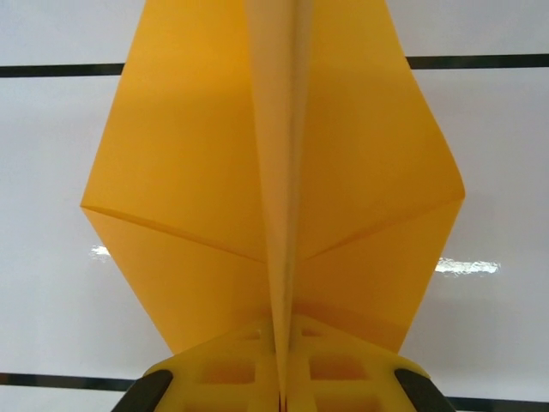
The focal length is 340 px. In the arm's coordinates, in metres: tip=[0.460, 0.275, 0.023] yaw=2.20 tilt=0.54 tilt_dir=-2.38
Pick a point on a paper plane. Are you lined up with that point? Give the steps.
Paper plane: pixel (197, 172)
Spot straight below the gripper: (284, 325)
Offset right in the image ≈ -0.021 m
Offset up in the image ≈ 0.045 m
Image right, in the arm's axes = (cos(yaw), sin(yaw)) = (cos(2.20), sin(2.20)) = (-0.589, 0.808)
Image up, in the arm's axes = (-sin(yaw), cos(yaw)) = (-0.808, -0.589)
Move = offset right * image right + offset up * image up = -0.021 * (-0.589, 0.808) + 0.045 * (-0.808, -0.589) = (-0.024, -0.043) m
Target = tip + move = (0.460, 0.275) + (-0.024, -0.043) = (0.436, 0.232) m
Length of the move = sqrt((-0.024)^2 + (-0.043)^2) = 0.049 m
Lined up (within 0.02 m)? 0.049 >= 0.02, so no
